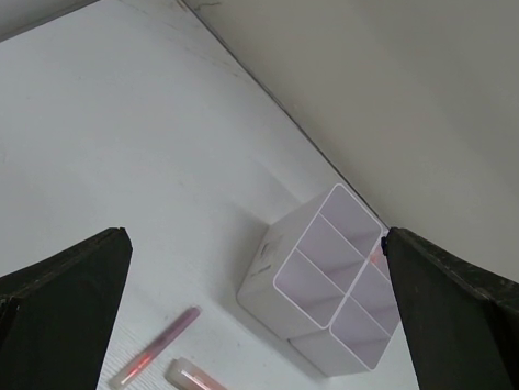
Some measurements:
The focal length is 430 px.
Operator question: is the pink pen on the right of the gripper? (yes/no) No.
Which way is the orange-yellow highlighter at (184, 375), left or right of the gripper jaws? Should be left.
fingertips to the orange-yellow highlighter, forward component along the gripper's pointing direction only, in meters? Estimated 0.045 meters.
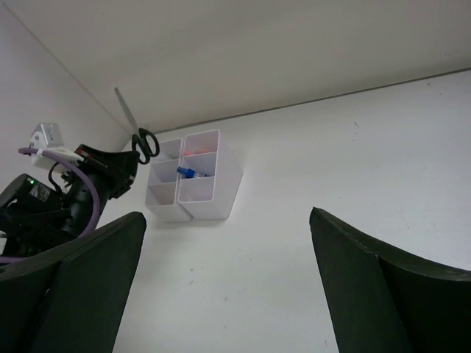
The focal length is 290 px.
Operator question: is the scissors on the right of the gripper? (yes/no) No.
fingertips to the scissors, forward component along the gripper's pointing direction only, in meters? Estimated 0.309 meters.
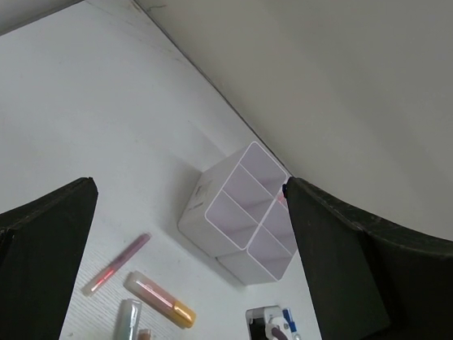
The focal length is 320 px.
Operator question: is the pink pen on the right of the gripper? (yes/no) No.
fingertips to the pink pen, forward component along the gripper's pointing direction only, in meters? Estimated 0.044 meters.
